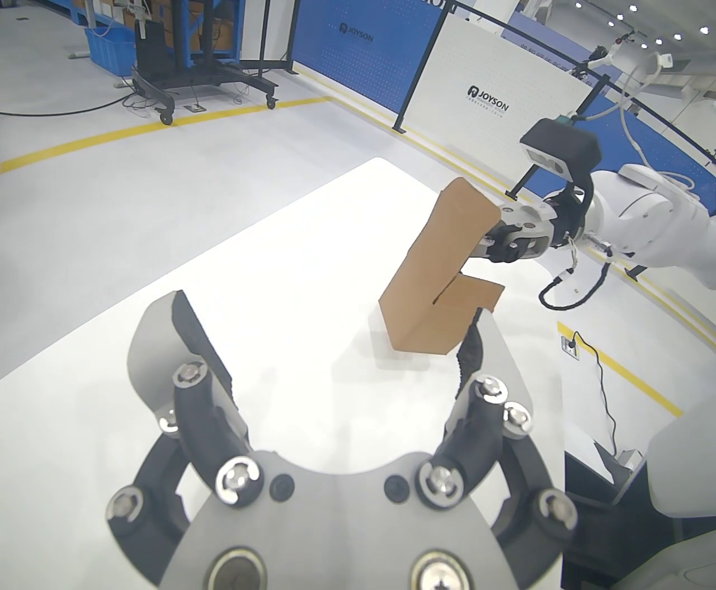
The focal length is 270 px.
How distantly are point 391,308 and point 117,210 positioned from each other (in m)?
1.377

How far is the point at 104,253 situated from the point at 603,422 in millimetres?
2431

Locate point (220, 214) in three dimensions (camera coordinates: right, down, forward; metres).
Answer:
(-0.609, -0.430, 1.321)

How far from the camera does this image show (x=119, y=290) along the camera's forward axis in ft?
3.058

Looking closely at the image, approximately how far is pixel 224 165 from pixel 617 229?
1808 mm

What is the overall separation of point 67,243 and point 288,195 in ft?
3.462

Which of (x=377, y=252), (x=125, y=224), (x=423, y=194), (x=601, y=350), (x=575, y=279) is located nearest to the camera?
(x=377, y=252)

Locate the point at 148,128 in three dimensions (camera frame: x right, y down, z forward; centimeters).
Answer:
(-120.4, -107.2, 157.8)

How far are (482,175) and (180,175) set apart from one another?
282.0 centimetres

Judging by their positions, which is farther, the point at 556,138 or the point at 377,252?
the point at 377,252

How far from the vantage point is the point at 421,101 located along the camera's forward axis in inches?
106.35

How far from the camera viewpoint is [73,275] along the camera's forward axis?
2.969 ft

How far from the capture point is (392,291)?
0.371 metres

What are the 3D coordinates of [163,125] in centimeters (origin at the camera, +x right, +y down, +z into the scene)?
(-114.7, -112.1, 163.9)

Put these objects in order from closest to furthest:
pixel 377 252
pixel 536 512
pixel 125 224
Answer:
pixel 536 512 → pixel 377 252 → pixel 125 224

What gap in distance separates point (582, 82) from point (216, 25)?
315.5cm

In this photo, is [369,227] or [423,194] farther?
[423,194]

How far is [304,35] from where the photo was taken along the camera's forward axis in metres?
2.845

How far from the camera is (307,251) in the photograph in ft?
1.461

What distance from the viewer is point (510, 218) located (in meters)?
0.300

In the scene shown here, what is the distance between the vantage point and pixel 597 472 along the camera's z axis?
650mm

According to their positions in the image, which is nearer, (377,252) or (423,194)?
(377,252)

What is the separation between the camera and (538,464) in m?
0.072
